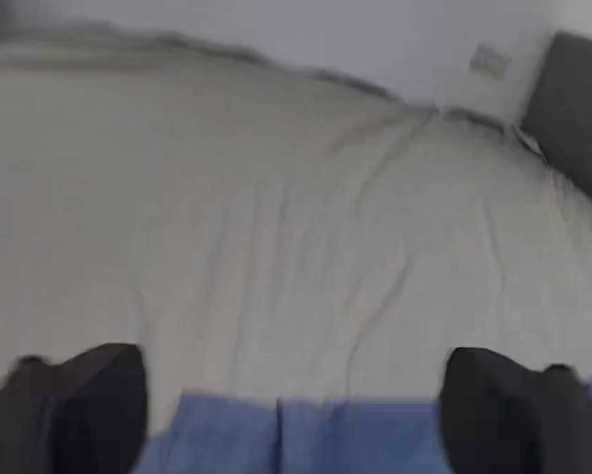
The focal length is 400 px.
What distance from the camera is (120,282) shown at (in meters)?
0.386

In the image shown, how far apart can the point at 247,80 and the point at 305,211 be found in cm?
65.6

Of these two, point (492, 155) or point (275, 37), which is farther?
point (275, 37)

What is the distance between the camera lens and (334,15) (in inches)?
49.46

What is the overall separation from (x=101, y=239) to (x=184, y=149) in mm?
268

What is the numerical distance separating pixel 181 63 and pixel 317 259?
0.845 metres

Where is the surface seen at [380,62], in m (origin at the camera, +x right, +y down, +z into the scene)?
(0.324, -0.653, 1.369)

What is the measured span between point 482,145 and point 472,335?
3.106 ft

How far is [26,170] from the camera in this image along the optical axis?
1.554ft

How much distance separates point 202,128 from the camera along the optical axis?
729 millimetres

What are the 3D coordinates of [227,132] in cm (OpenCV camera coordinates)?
(-13.3, -20.1, 74.0)

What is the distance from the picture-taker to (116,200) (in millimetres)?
488

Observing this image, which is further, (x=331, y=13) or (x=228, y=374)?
(x=331, y=13)

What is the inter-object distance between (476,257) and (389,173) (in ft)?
0.877

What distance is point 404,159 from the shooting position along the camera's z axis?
0.886 meters

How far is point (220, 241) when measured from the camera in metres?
0.483

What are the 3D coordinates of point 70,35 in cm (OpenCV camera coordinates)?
(-74.7, -63.0, 103.9)

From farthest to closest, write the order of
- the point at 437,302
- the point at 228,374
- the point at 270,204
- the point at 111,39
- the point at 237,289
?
1. the point at 111,39
2. the point at 270,204
3. the point at 437,302
4. the point at 237,289
5. the point at 228,374

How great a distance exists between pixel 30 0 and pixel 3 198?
1.271 m

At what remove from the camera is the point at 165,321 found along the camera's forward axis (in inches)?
14.46

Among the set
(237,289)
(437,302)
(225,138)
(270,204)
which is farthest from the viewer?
(225,138)

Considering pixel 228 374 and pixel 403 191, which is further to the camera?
pixel 403 191

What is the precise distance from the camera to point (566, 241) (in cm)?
75.2
